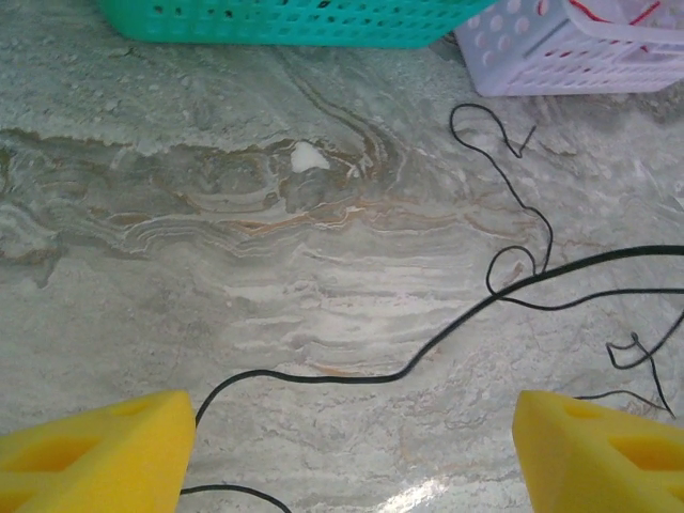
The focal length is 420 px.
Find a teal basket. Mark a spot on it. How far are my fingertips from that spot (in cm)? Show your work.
Where the fingertips would meet: at (353, 415), depth ≈ 9.3 cm
Teal basket: at (381, 24), depth ≈ 23.1 cm
Forward = object depth - fingertip depth = 23.1 - 9.3 = 13.8 cm
Right of the fingertips ≈ 1.7 cm
Down from the fingertips ≈ -16.4 cm
Straight-line distance = sqrt(forward^2 + right^2 + down^2) = sqrt(13.8^2 + 1.7^2 + (-16.4)^2) = 21.5 cm
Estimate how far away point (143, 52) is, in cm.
20.5
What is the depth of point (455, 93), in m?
0.29
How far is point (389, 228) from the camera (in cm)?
23.8
